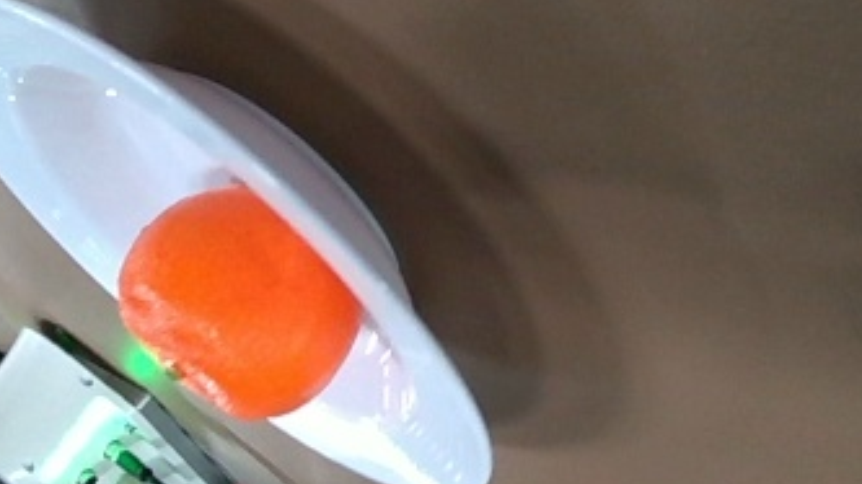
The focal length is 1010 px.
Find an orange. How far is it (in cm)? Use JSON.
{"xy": [223, 291], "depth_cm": 27.8}
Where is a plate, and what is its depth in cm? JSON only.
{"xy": [97, 138], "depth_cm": 32.9}
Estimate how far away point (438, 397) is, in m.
0.275
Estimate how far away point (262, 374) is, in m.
0.292
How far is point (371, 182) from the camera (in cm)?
27.7
